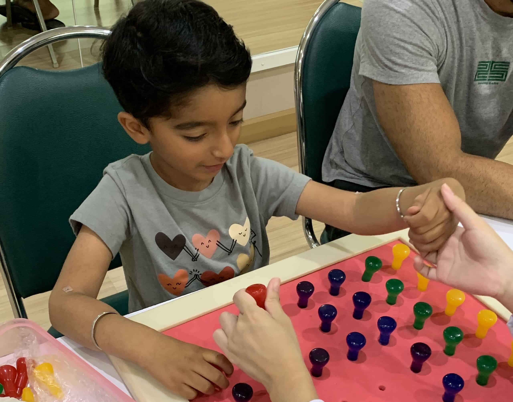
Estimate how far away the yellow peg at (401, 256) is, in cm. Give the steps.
Edge pixels: (407, 245), (392, 268)
Physical size ≈ 4.6 cm
Apparent size = √((407 − 392)² + (268 − 245)²) = 27 px
Focal length ≈ 490 px
Distance from the camera = focal length × physical size ÷ apparent size = 490 × 4.6 ÷ 27 = 83.5 cm
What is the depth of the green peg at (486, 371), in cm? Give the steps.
Edge pixels: (485, 355), (485, 385)
Physical size ≈ 4.1 cm
Apparent size = 385 − 355 = 30 px
Distance from the camera = focal length × physical size ÷ apparent size = 490 × 4.1 ÷ 30 = 67.0 cm
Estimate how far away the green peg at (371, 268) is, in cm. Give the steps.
Edge pixels: (373, 255), (368, 281)
Physical size ≈ 4.4 cm
Apparent size = √((373 − 368)² + (281 − 255)²) = 26 px
Distance from the camera = focal length × physical size ÷ apparent size = 490 × 4.4 ÷ 26 = 82.9 cm
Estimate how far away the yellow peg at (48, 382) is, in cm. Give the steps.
Edge pixels: (42, 362), (57, 398)
Physical size ≈ 5.1 cm
Apparent size = √((57 − 42)² + (398 − 362)²) = 39 px
Distance from the camera = focal length × physical size ÷ apparent size = 490 × 5.1 ÷ 39 = 64.1 cm
